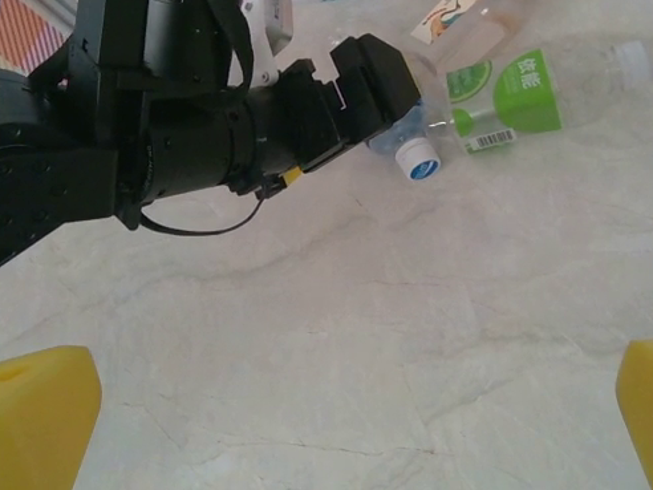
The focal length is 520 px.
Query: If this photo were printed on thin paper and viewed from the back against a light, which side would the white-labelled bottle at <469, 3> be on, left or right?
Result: left
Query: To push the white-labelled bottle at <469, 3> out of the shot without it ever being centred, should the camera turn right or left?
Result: left
